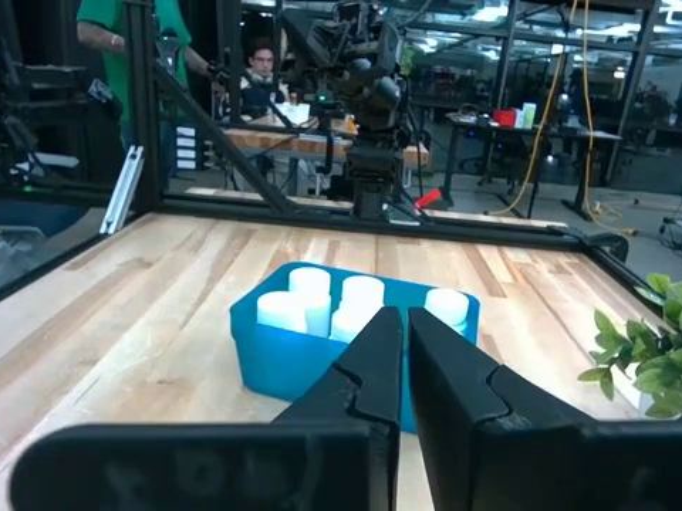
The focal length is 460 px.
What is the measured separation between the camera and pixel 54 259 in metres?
0.587

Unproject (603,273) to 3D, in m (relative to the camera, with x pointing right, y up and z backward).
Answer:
(0.390, -0.026, -0.662)

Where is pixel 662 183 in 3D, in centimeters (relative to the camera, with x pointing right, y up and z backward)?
(290.7, 64.8, -396.0)

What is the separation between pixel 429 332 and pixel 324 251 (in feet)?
1.920

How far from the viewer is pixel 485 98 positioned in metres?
3.957

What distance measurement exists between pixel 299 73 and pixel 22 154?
20.43 inches

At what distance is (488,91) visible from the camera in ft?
12.918

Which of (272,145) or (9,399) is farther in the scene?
(272,145)

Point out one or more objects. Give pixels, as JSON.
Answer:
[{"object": "basket", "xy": [404, 361]}]

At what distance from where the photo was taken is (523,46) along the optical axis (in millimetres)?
3868

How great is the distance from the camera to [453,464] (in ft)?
0.228

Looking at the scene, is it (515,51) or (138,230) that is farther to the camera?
(515,51)

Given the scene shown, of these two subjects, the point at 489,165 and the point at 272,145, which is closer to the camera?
the point at 272,145

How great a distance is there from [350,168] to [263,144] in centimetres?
102.9

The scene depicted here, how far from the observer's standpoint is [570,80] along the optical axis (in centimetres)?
386.6

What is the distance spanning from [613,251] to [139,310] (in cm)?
69.1

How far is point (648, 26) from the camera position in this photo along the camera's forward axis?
3.719 metres

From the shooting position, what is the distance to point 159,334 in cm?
44.1
